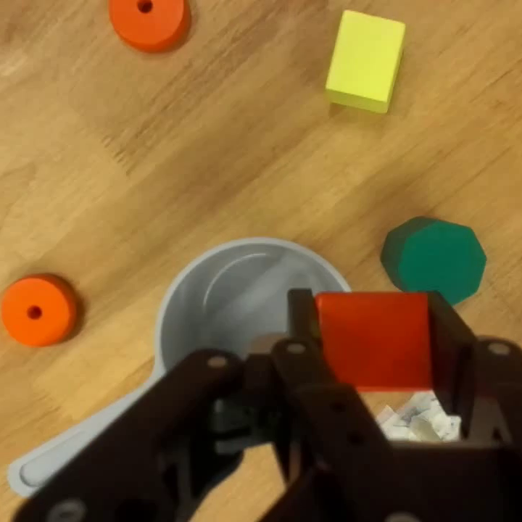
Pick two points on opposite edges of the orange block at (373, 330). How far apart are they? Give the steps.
Physical span ≈ 2.9 cm
Edges: (373, 292), (375, 391)
Span in the image = sqrt((375 - 373)^2 + (391 - 292)^2) = 99 px
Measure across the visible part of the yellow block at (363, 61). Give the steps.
Physical span ≈ 3.0 cm
Edges: (332, 54), (398, 70)
Span in the image = sqrt((398 - 332)^2 + (70 - 54)^2) = 68 px
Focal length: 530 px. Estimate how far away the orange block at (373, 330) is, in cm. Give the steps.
Distance = focal length * physical span / span in the image = 530 * 2.9 / 99 = 15.5 cm
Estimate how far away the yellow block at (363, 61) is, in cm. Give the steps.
Distance = focal length * physical span / span in the image = 530 * 3.0 / 68 = 23.4 cm
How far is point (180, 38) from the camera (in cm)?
25.9
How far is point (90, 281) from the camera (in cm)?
27.7
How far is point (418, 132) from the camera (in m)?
0.26
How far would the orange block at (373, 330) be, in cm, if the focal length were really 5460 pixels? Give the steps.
Distance = focal length * physical span / span in the image = 5460 * 2.9 / 99 = 159.9 cm
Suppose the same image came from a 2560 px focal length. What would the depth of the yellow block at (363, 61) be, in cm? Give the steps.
Distance = focal length * physical span / span in the image = 2560 * 3.0 / 68 = 112.9 cm
